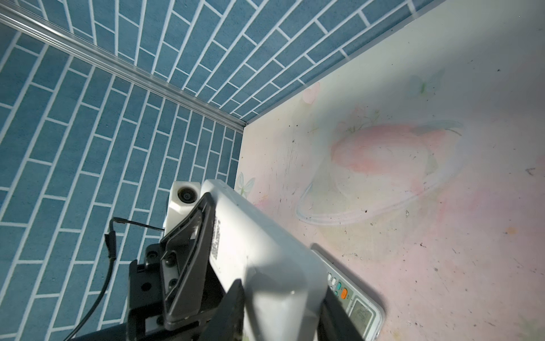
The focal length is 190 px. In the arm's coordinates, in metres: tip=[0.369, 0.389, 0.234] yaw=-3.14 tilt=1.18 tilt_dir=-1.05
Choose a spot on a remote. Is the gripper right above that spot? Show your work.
Remote: pixel (360, 313)
Spot straight below the gripper: (275, 288)
Offset right in the image ≈ -0.074 m (measured parallel to the ground, though from here the point appears right of the landing spot)
Offset up in the image ≈ -0.033 m
Image right, in the arm's axes = (cos(yaw), sin(yaw)) = (cos(-3.14), sin(-3.14)) = (-1.000, -0.002)
Image up, in the arm's axes = (-sin(yaw), cos(yaw)) = (0.002, -1.000)
Move = offset right × image right + offset up × image up = -0.074 × (-1.000, -0.002) + (-0.033) × (0.002, -1.000) = (0.074, 0.033) m
Target = tip + move = (0.369, 0.389) + (0.074, 0.033) = (0.443, 0.422) m
Distance to move = √(0.074² + 0.033²) = 0.081 m
Lined up (within 0.02 m)? 0.081 ≥ 0.02, so no
